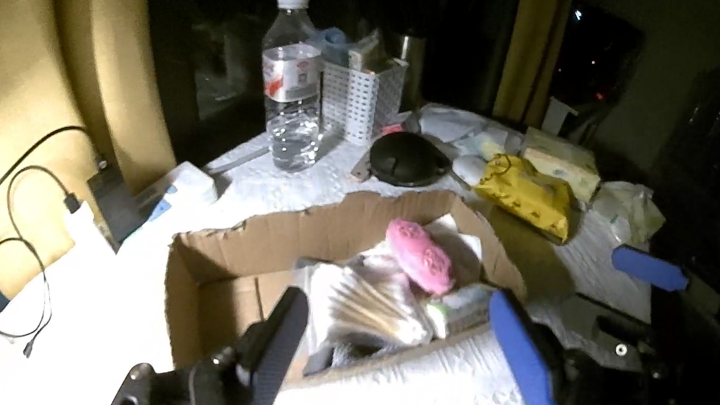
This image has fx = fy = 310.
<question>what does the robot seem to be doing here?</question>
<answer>picking or sorting items in a box</answer>
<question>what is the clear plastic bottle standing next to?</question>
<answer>a white basket with holes</answer>
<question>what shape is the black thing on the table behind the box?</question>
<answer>it's rounded, like a flattened oval.</answer>
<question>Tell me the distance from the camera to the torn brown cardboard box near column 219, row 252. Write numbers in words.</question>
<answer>Twenty-three centimetres.</answer>
